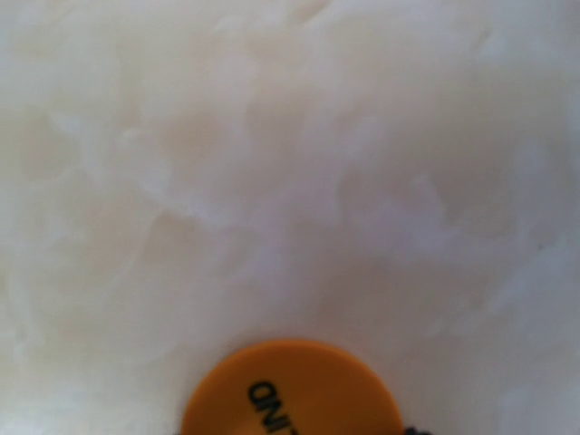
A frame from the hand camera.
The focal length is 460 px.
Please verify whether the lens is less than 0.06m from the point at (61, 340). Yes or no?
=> no
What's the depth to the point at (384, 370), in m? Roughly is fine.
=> 0.10m
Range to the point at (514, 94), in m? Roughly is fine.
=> 0.10m
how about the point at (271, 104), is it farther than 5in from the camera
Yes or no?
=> no
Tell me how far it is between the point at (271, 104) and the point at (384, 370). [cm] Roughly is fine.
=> 6cm
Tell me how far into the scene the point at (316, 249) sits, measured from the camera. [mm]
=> 97mm
